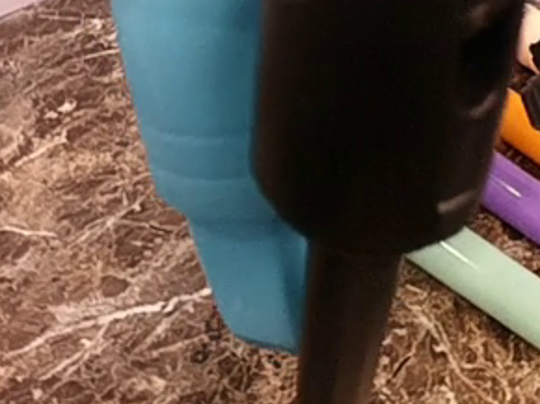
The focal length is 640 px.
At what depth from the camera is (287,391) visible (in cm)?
31.5

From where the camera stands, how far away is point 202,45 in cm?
6.7

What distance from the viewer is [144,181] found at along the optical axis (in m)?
0.41

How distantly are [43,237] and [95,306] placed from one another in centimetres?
6.4

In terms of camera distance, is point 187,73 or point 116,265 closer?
point 187,73

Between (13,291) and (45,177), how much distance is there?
3.64 inches

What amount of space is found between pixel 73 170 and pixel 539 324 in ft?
1.00

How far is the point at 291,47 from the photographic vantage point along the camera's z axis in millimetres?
50

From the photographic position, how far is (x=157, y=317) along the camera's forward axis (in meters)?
0.34

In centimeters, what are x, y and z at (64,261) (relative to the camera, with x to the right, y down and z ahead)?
(-12.2, 3.7, 36.8)

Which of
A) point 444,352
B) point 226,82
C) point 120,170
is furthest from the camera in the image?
point 120,170

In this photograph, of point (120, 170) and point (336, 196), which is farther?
point (120, 170)

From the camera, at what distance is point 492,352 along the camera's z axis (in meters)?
0.33

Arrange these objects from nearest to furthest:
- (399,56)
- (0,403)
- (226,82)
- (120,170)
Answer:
(399,56), (226,82), (0,403), (120,170)

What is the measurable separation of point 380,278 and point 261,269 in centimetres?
2.2

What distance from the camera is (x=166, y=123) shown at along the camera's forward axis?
75mm

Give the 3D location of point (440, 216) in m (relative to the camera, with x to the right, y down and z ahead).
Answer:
(0.015, 0.001, 0.055)

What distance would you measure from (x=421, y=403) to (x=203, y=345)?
11.6 centimetres

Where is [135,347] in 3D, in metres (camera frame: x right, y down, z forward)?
(-0.072, 0.078, 0.331)

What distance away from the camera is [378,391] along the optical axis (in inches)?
12.38

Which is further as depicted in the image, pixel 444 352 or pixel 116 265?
pixel 116 265

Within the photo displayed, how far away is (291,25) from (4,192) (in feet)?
1.30

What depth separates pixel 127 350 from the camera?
1.079 feet
